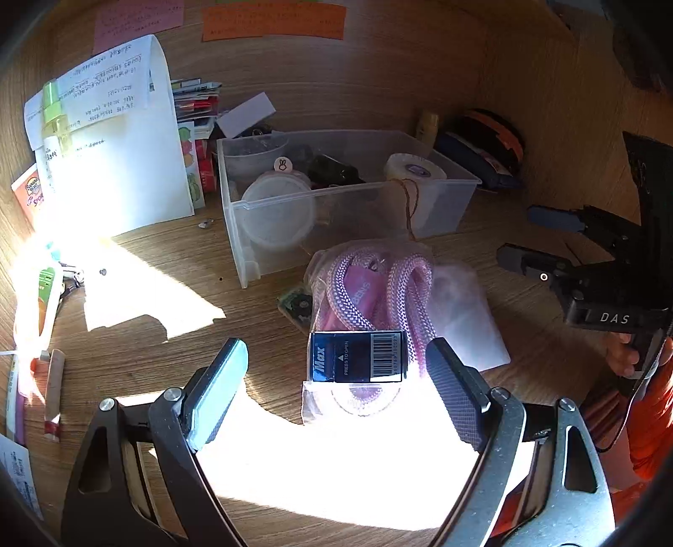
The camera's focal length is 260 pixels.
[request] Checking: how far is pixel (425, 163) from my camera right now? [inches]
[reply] roughly 10.0 inches
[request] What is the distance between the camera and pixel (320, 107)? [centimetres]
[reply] roughly 35.2 centimetres
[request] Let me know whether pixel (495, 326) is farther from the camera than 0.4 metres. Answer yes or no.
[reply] no
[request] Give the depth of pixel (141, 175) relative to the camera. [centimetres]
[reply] roughly 20.5 centimetres
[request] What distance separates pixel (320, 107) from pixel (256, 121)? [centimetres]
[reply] roughly 13.4 centimetres
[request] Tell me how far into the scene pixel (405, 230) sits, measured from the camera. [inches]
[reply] roughly 9.7 inches
